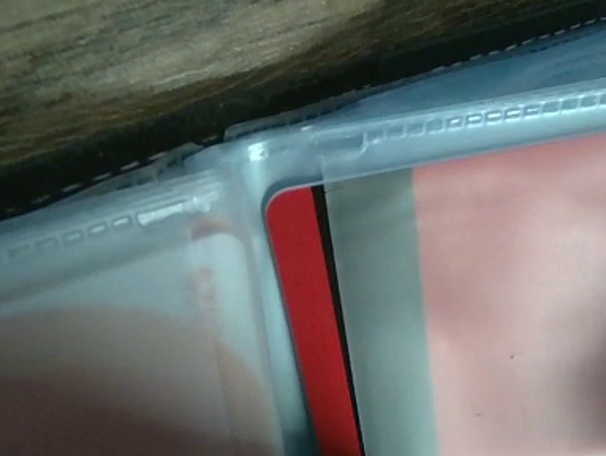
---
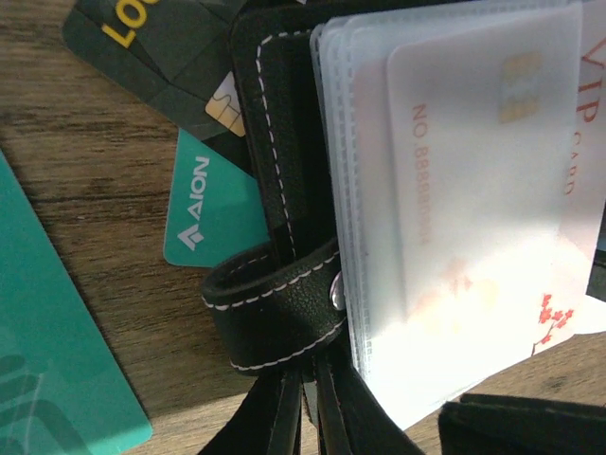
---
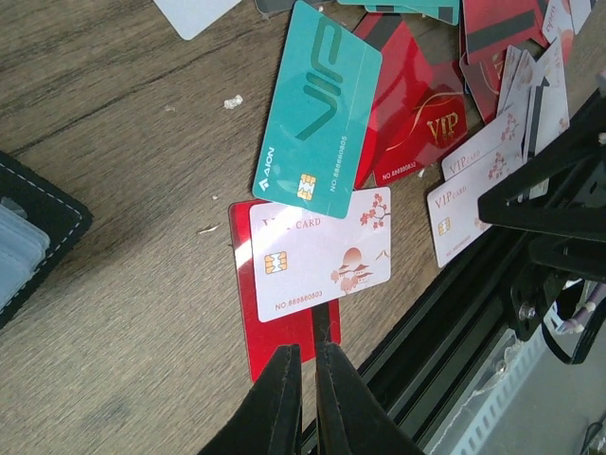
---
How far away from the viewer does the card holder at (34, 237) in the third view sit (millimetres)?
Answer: Approx. 107 millimetres.
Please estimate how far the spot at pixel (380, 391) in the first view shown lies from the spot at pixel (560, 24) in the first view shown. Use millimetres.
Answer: Approx. 58 millimetres.
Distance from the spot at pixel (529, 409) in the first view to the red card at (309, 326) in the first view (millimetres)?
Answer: Approx. 35 millimetres.
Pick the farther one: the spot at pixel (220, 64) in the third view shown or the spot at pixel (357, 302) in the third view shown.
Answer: The spot at pixel (357, 302) in the third view shown.
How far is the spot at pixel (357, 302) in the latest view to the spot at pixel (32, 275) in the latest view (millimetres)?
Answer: Approx. 147 millimetres.
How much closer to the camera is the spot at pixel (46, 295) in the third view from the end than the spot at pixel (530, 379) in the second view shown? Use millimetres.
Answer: 92 millimetres.
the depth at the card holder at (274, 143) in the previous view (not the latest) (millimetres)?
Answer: Approx. 66 millimetres.
